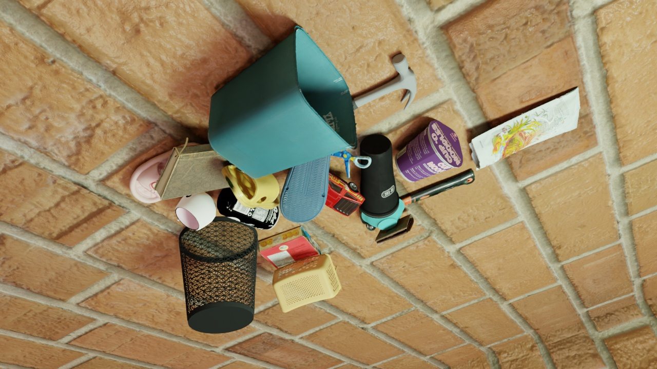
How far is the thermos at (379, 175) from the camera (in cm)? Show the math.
Edge pixels: (379, 134), (379, 217)
Physical size parallel to the image plane ≈ 20.4 cm
Apparent size = 217 - 134 = 83 px
Focal length ≈ 470 px
Distance from the camera = focal length · physical size / apparent size = 470 · 20.4 / 83 = 115.5 cm
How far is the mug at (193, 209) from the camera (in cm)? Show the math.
Edge pixels: (175, 211), (216, 211)
Physical size parallel to the image plane ≈ 10.1 cm
Apparent size = 216 - 175 = 41 px
Distance from the camera = focal length · physical size / apparent size = 470 · 10.1 / 41 = 115.8 cm
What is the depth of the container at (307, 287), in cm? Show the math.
Edge pixels: (275, 291), (336, 271)
Physical size parallel to the image plane ≈ 19.4 cm
Apparent size = √((336 - 275)² + (291 - 271)²) = 64 px
Distance from the camera = focal length · physical size / apparent size = 470 · 19.4 / 64 = 142.5 cm
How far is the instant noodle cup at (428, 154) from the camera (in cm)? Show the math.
Edge pixels: (395, 160), (458, 139)
Physical size parallel to the image plane ≈ 15.9 cm
Apparent size = √((458 - 395)² + (160 - 139)²) = 66 px
Distance from the camera = focal length · physical size / apparent size = 470 · 15.9 / 66 = 113.2 cm
